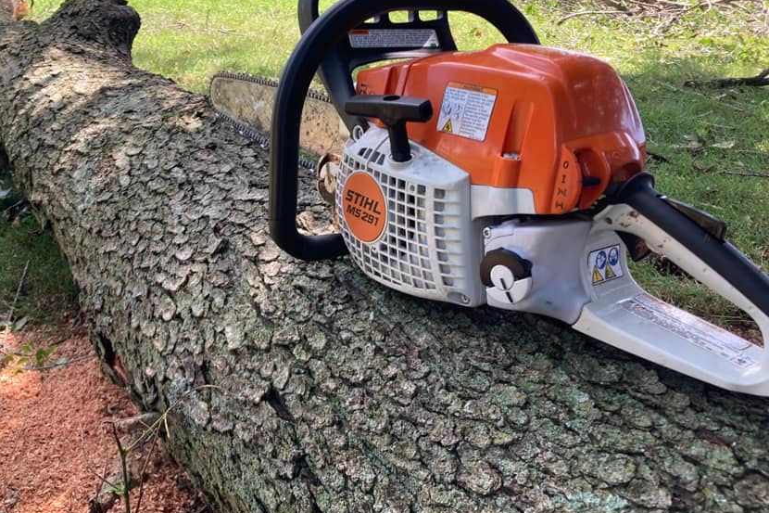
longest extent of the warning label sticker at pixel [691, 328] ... 0.103 metres
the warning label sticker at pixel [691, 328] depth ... 0.616 metres
